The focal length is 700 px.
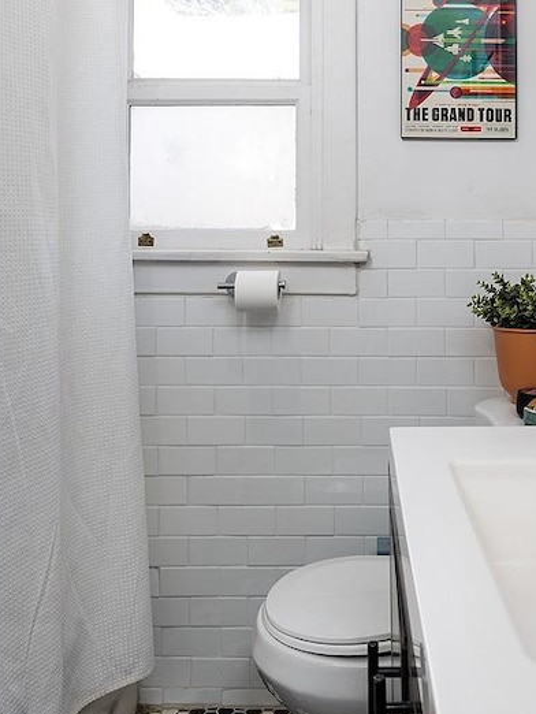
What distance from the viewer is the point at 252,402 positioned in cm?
191

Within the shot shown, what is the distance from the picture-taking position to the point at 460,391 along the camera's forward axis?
1.87 m

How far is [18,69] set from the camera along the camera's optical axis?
1206mm

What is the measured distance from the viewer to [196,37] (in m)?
1.91

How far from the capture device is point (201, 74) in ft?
6.25

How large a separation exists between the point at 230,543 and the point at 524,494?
1.09 m

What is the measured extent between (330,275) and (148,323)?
20.1 inches

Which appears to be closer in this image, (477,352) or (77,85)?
(77,85)

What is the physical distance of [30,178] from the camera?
1253mm

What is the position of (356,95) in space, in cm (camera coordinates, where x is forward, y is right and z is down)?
(181, 24, -70)

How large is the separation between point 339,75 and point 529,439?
1.12 m

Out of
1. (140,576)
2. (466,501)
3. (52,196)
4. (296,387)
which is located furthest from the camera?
(296,387)

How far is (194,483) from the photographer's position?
1945 mm

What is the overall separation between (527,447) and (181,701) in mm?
1350

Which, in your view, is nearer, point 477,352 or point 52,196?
point 52,196

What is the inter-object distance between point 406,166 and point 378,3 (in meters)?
0.44

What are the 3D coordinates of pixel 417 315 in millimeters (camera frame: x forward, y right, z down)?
(1865, 404, -114)

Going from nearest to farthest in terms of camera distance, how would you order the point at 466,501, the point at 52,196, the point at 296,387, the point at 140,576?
the point at 466,501 < the point at 52,196 < the point at 140,576 < the point at 296,387

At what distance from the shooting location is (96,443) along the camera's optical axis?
4.99ft

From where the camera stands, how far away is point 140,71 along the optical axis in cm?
192

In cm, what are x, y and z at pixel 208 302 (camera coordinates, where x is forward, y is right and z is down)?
(189, -16, -15)

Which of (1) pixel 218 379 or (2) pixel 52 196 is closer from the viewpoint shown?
(2) pixel 52 196

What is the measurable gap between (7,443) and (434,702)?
35.5 inches
